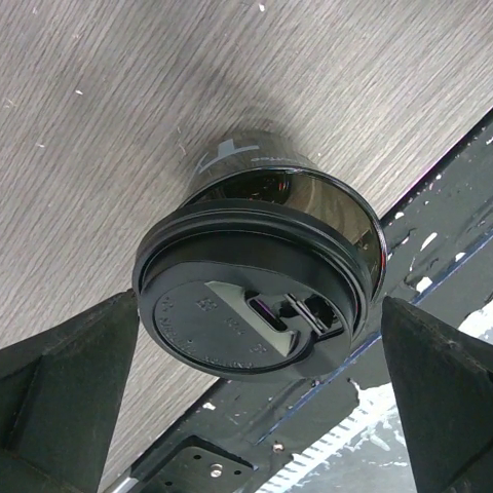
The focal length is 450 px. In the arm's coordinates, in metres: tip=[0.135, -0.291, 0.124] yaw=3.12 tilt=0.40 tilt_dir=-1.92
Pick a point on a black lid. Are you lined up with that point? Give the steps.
Black lid: pixel (252, 281)
Where the gripper would land: (258, 300)
Gap right in the picture ≈ -0.003 m
Gap up in the picture ≈ 0.011 m
Picture right, in the arm's axes = (cos(yaw), sin(yaw)) = (cos(3.12), sin(3.12)) = (-1.000, 0.022)
Picture up, in the arm's axes = (-sin(yaw), cos(yaw)) = (-0.022, -1.000)
Move = gap right · picture right + gap up · picture up = -0.003 · (-1.000, 0.022) + 0.011 · (-0.022, -1.000) = (0.003, -0.011) m
Goal = tip + move = (0.135, -0.291) + (0.003, -0.011) = (0.138, -0.302) m
Length of the move = √(0.003² + (-0.011)²) = 0.011 m
Lined up (within 0.02 m)? 0.011 < 0.02, so yes
